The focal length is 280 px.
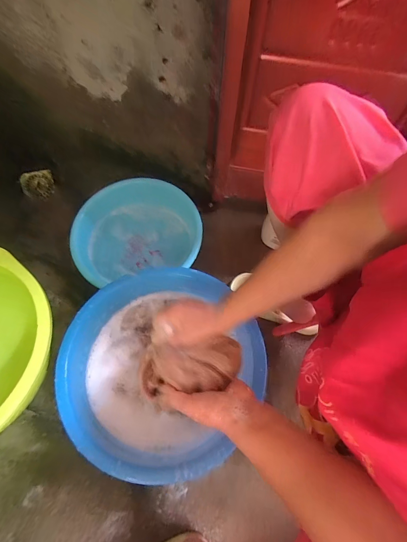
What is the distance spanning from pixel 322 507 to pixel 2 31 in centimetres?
103.2

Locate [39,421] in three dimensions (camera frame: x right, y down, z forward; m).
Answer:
(-0.352, 0.324, 0.602)

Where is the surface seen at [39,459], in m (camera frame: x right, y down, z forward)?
(-0.329, 0.378, 0.562)

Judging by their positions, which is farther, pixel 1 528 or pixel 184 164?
pixel 184 164

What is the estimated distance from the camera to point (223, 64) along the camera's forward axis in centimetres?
63.2

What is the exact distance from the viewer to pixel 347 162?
33.6 cm

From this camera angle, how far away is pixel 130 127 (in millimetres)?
785

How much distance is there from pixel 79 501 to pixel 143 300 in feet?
1.300

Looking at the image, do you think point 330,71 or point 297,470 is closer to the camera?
point 297,470

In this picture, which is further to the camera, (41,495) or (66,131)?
(66,131)

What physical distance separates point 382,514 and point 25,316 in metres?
0.775

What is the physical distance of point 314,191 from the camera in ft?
1.166

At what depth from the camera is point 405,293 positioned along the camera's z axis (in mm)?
209

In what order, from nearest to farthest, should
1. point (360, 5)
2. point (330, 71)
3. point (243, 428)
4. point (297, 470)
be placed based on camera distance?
point (297, 470)
point (243, 428)
point (360, 5)
point (330, 71)

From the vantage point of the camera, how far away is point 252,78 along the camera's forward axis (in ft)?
2.138

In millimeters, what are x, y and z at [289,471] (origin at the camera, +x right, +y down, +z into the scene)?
(82, 192, 267)

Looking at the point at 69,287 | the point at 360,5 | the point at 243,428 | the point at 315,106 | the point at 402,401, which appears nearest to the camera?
the point at 402,401

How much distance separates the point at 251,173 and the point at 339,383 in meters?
0.662

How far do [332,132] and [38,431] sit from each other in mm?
761

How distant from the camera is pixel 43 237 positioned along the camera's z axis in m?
0.845

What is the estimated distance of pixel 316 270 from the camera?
0.320m

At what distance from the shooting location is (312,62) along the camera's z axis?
1.909ft

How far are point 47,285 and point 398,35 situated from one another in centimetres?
107.8
